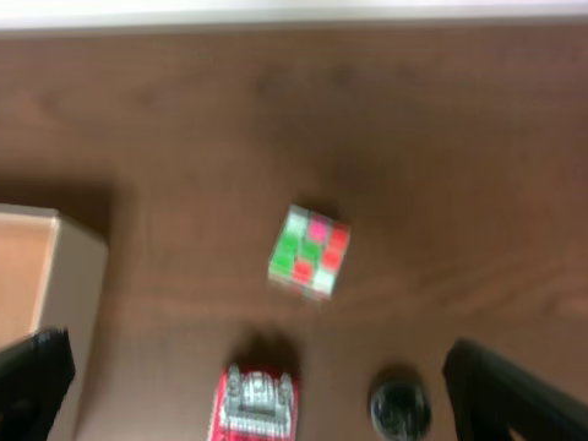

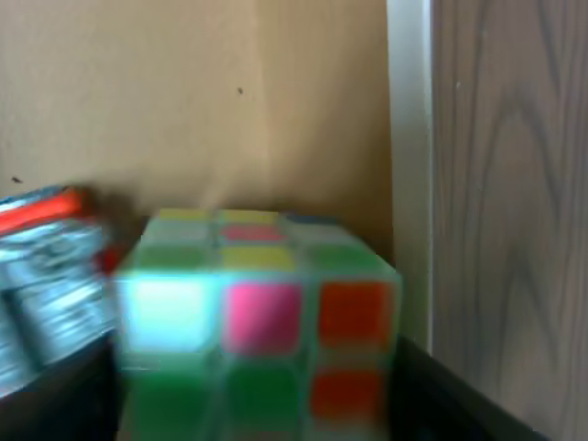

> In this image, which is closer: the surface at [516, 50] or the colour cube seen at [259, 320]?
colour cube seen at [259, 320]
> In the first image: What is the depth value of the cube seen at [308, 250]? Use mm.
339
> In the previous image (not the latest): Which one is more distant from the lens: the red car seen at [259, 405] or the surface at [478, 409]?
red car seen at [259, 405]
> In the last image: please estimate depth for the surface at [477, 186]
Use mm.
256
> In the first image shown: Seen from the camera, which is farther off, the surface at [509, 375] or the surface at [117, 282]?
surface at [117, 282]
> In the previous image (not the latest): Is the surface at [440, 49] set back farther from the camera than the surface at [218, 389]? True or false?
True
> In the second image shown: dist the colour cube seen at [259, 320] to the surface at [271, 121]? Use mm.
126
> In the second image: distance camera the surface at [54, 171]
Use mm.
151
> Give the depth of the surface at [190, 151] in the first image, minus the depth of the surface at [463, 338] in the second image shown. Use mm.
142
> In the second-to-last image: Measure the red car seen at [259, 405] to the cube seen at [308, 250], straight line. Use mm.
128
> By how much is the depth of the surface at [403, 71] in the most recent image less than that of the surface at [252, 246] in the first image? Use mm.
290
